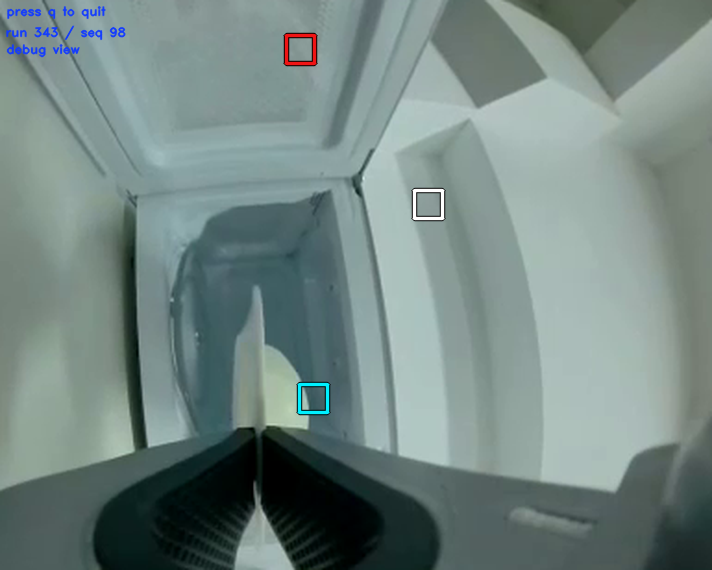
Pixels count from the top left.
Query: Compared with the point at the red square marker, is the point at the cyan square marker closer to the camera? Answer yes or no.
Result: no
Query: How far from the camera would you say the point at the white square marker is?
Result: The point at the white square marker sits about 78.5 cm away.
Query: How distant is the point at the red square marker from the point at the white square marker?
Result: That's roughly 68.2 cm.
